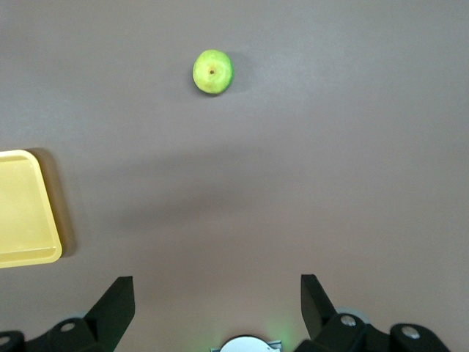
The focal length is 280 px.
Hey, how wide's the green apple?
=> Approximately 3.0 inches.
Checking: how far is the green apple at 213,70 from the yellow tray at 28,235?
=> It's about 22.7 inches.
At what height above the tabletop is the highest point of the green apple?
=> It reaches 2.5 inches.
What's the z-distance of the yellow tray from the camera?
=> Estimated at 26.1 inches.
